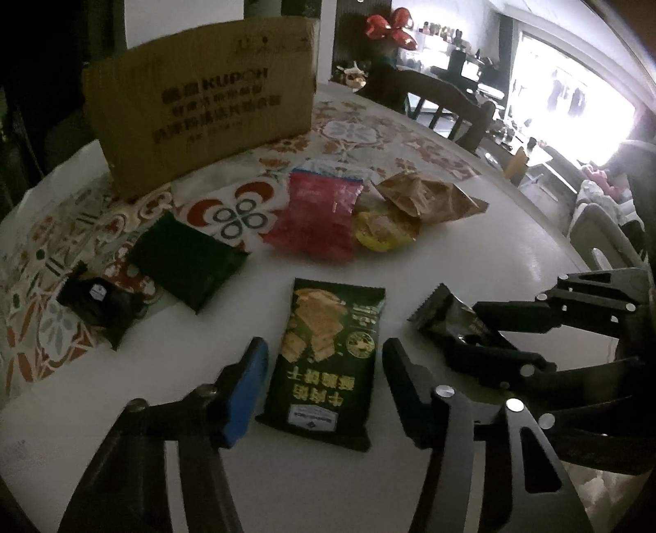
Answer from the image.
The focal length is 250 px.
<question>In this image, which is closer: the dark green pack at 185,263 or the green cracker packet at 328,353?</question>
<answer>green cracker packet</answer>
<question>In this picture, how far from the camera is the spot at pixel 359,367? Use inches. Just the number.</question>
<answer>4.4</answer>
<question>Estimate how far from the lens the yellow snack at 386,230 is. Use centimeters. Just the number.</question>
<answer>15.4</answer>
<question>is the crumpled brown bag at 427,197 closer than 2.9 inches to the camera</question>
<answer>No</answer>
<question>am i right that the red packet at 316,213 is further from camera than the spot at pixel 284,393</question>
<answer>Yes</answer>
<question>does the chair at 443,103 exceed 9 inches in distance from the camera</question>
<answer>Yes</answer>
